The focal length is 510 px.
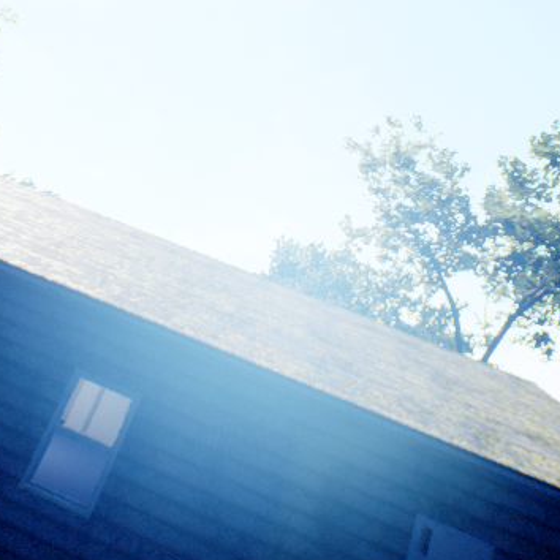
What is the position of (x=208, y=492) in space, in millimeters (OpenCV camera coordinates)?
(-977, 2741, 7221)

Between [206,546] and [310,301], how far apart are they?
20.1 feet

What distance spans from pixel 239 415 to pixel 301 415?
2.82 feet

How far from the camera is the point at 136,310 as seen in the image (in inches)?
251

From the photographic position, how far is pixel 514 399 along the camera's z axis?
10085mm

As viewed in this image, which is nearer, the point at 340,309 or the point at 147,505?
the point at 147,505

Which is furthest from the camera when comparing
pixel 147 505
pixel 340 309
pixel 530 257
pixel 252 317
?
pixel 530 257

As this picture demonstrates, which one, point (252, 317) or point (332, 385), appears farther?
point (252, 317)

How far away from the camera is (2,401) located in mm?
7245

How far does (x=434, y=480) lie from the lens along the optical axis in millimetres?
7444

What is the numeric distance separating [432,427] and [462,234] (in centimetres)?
2248

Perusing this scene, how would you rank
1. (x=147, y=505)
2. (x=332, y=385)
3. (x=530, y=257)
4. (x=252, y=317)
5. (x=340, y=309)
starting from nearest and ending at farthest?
(x=332, y=385), (x=147, y=505), (x=252, y=317), (x=340, y=309), (x=530, y=257)

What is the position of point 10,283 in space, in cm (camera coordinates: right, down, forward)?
(-407, 3, 754)

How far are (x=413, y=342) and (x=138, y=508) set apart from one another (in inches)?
281

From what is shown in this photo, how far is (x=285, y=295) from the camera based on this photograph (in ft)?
38.6

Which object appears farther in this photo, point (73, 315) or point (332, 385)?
point (73, 315)

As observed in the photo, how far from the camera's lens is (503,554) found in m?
7.34

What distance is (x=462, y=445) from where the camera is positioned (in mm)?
6290

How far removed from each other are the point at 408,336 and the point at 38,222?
868 centimetres

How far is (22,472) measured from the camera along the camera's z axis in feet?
23.3

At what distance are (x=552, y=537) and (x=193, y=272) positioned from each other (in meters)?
6.87

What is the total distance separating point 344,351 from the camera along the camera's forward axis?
336 inches

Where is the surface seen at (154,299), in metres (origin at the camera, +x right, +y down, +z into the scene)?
(-1.78, 0.24, 7.17)
